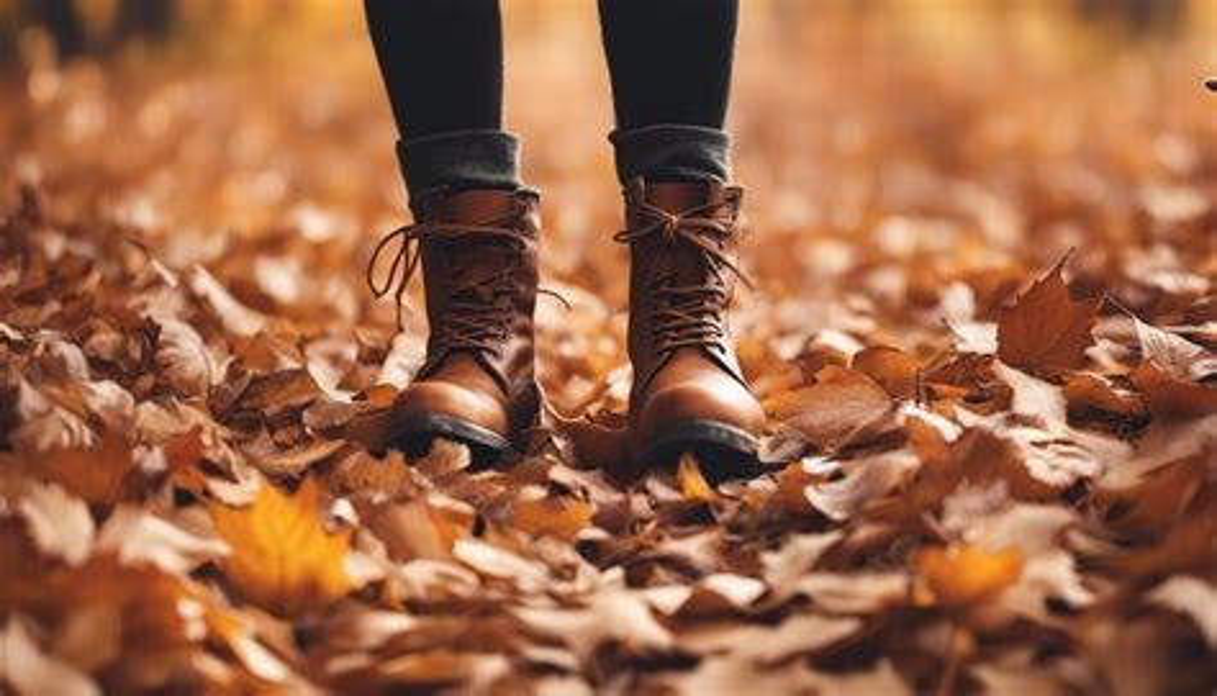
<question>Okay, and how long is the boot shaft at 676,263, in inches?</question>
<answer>7.0 in</answer>
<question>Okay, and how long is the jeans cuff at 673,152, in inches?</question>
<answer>3.9 in</answer>
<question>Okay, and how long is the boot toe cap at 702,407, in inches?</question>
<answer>3.8 in</answer>
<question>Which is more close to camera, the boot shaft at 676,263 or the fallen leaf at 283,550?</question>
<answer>the fallen leaf</answer>
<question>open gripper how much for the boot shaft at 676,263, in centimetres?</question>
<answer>9.3 cm</answer>
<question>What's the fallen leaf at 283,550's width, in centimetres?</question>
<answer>11.5 cm</answer>
